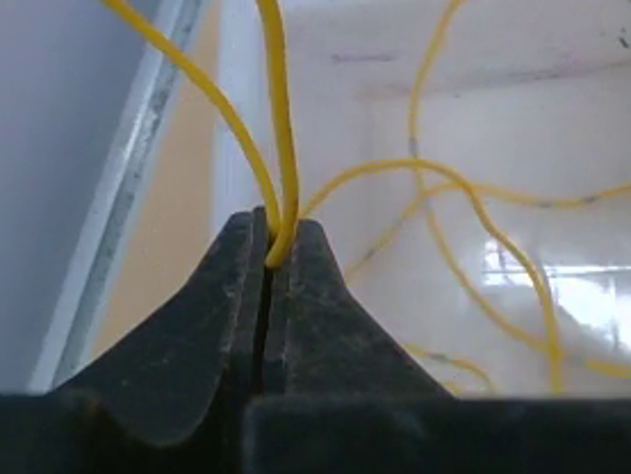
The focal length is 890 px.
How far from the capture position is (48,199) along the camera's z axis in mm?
339

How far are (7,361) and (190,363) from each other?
278 mm

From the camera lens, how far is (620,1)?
194mm

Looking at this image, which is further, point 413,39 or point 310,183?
point 310,183

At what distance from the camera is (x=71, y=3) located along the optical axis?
1.054 ft

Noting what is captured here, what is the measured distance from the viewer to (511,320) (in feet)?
0.826

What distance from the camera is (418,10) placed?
0.682 feet

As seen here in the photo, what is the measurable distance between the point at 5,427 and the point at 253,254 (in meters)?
0.089

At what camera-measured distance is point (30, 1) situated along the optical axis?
305mm

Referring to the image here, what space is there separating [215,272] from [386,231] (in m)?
0.157

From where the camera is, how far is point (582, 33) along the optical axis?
0.709 feet

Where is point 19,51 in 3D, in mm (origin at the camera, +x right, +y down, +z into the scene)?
(-104, -65, 307)

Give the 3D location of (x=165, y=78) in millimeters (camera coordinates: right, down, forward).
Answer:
(-58, -61, 339)

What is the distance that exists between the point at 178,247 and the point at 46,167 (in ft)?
0.225

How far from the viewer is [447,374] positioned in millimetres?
257

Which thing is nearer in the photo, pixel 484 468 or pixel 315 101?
pixel 484 468

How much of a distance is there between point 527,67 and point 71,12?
0.564 ft

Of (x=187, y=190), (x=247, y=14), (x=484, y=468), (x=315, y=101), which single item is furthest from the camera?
(x=187, y=190)

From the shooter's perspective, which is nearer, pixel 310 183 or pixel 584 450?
pixel 584 450

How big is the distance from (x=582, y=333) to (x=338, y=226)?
0.257 feet

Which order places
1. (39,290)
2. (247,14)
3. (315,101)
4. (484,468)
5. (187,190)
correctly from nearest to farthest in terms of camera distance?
1. (484,468)
2. (247,14)
3. (315,101)
4. (187,190)
5. (39,290)

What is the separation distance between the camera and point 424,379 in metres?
0.085

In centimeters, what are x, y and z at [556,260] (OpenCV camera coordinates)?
(6.7, 0.6, 24.8)
